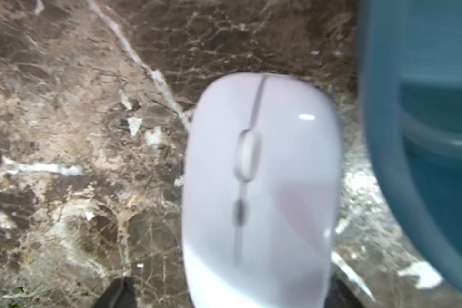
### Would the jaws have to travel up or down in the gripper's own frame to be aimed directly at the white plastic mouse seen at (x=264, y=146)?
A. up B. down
A

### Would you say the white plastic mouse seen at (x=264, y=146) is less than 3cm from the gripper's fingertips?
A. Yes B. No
B

